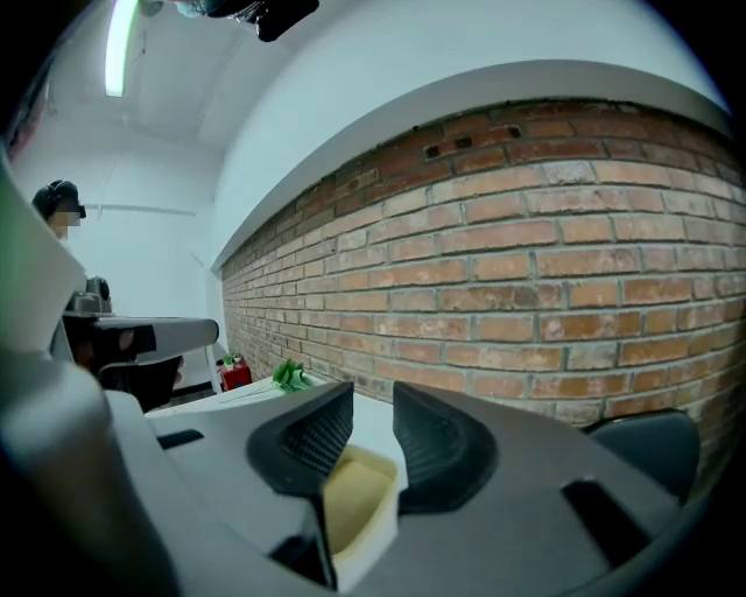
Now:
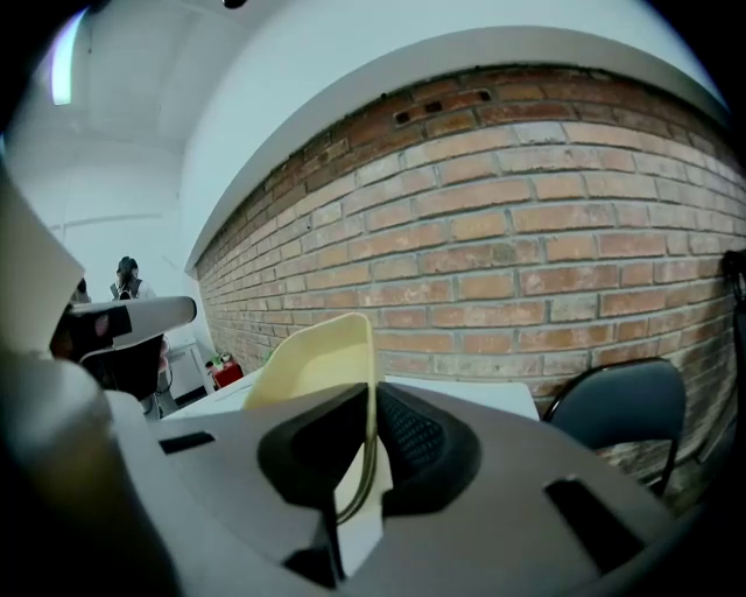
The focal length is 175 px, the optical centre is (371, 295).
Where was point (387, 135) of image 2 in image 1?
[416, 169]
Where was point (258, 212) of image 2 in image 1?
[287, 228]
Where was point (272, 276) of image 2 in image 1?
[293, 291]
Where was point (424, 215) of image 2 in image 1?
[447, 251]
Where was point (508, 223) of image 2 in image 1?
[532, 266]
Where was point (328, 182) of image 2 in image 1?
[356, 209]
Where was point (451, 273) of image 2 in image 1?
[470, 312]
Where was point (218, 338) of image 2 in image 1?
[233, 339]
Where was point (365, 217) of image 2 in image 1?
[388, 247]
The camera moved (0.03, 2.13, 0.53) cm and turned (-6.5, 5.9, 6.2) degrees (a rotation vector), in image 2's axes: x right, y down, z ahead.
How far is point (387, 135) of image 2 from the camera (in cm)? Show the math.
Same point in image 1: (416, 169)
Lens distortion: too large to triangulate
Depth by eye: about 32.4 cm
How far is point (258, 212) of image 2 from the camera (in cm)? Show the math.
Same point in image 1: (287, 228)
Lens distortion: too large to triangulate
Depth by eye: about 61.8 cm
